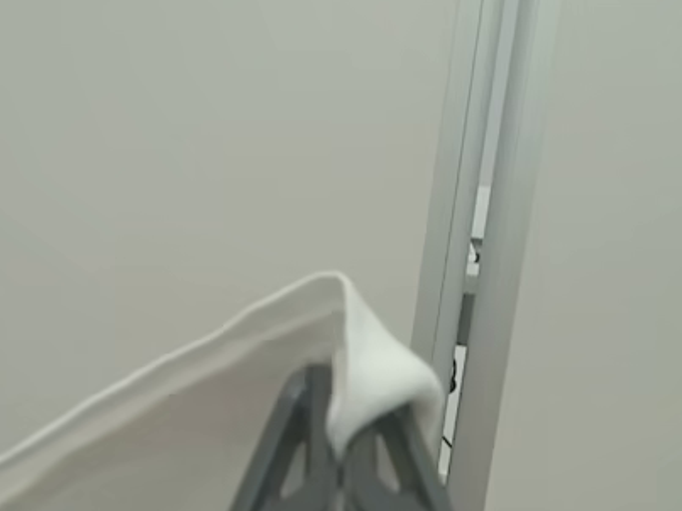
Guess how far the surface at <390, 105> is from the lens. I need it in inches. Estimated at 26.5 in.
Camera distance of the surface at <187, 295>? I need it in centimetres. The depth is 70.8 cm.
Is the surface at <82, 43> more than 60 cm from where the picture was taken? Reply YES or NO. YES
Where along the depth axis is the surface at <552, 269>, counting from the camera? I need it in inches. 25.5 in.
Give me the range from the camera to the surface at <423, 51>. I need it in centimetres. I'd say 66.8 cm.
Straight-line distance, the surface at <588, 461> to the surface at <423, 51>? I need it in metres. Straight line: 0.345 m.
